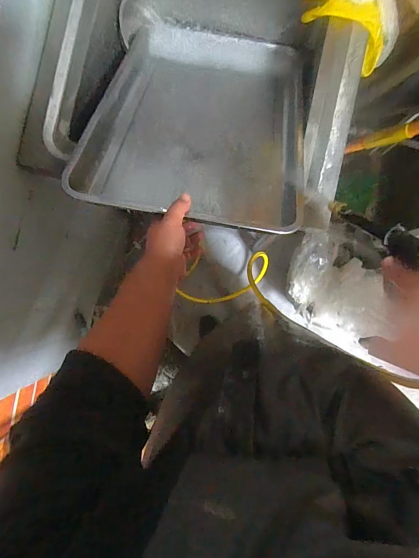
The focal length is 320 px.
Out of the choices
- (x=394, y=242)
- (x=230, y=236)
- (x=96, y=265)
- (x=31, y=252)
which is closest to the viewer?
(x=394, y=242)

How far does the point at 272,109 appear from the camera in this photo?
2.356 feet

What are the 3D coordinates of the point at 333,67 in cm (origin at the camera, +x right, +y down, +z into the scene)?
(23.5, -40.1, 59.9)

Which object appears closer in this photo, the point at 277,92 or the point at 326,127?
the point at 326,127

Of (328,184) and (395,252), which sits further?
(328,184)

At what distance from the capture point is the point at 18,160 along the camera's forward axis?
23.88 inches

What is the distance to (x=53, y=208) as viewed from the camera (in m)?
0.746

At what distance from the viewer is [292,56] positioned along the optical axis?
770 millimetres

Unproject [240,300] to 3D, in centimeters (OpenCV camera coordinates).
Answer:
(12.9, 8.9, 132.2)

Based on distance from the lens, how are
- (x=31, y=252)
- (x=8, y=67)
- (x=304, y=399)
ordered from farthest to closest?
(x=31, y=252) → (x=8, y=67) → (x=304, y=399)

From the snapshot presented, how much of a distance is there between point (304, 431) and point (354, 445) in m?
0.040

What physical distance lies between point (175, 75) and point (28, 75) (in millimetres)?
318

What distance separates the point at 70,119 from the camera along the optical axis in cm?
62.4

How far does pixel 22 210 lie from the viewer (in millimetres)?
646

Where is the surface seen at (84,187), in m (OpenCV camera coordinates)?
(-0.209, -0.153, 0.529)

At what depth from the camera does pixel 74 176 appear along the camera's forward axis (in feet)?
1.694

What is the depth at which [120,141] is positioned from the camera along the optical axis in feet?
2.009

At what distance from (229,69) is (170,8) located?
211 millimetres

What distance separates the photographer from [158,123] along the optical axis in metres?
0.662

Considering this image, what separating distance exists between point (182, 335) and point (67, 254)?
2.187 ft

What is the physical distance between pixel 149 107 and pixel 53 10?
218mm

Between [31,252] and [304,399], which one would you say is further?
[31,252]

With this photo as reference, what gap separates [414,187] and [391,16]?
0.384 m
